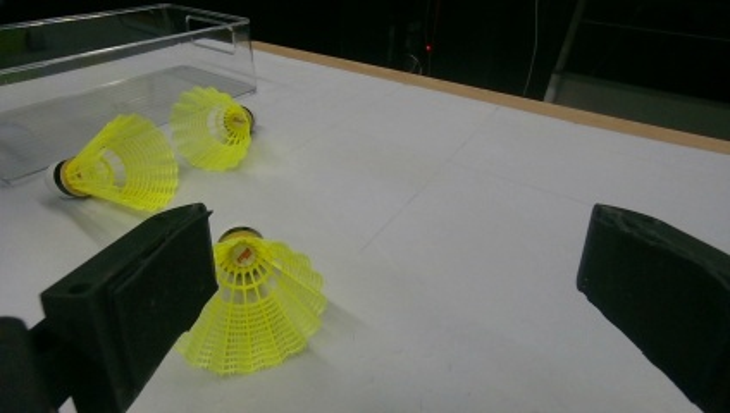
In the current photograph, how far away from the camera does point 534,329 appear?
7.36 inches

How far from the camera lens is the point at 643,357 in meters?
0.177

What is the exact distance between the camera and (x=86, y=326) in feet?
0.177

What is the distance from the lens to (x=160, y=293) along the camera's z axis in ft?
0.220

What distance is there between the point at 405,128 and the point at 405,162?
0.066m

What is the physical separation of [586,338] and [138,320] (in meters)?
0.197

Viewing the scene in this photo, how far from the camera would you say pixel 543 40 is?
1.408 m

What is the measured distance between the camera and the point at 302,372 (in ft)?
0.542

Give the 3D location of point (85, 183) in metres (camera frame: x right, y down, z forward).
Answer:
(-0.186, -0.015, 0.247)

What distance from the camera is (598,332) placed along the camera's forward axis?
18.6 centimetres

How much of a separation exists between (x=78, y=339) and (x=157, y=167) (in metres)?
0.238

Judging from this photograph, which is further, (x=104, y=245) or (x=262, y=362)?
(x=104, y=245)

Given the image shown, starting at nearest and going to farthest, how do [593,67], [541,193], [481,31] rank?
[541,193], [593,67], [481,31]

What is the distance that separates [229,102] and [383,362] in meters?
0.231

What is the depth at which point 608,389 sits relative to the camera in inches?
6.43

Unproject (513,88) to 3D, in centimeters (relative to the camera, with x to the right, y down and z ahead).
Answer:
(62.5, -49.2, 155.8)

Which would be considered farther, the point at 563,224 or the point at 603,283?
the point at 563,224
